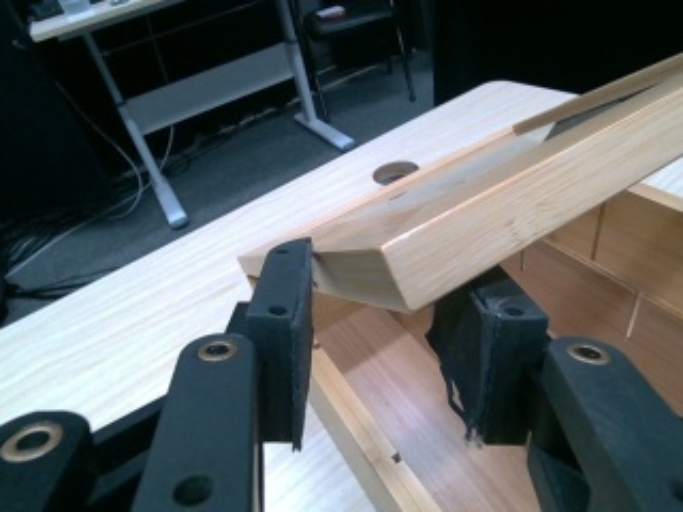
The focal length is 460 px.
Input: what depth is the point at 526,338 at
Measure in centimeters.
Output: Around 7.6 centimeters.
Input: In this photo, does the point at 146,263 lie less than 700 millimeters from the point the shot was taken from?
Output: yep
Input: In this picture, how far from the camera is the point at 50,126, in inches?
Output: 64.9 inches.
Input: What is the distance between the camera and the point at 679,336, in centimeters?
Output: Maybe 23.8 centimeters.
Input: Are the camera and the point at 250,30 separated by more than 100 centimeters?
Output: yep
